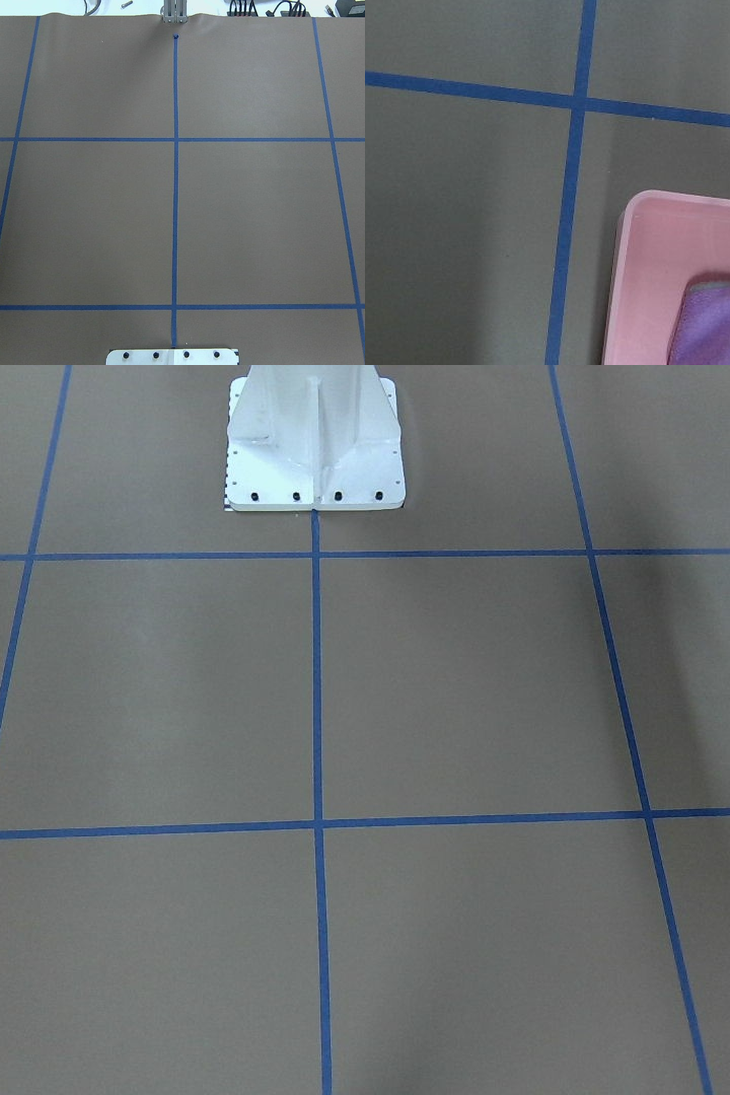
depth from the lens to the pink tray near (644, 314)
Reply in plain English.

14.1 inches.

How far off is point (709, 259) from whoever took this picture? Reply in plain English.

14.1 inches.

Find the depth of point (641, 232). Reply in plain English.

I'd say 14.1 inches.

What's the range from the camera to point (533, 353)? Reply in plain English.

Depth: 14.2 inches.

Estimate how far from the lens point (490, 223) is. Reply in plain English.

14.3 inches or so.

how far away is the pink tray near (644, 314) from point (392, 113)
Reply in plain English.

I'd say 9.3 inches.

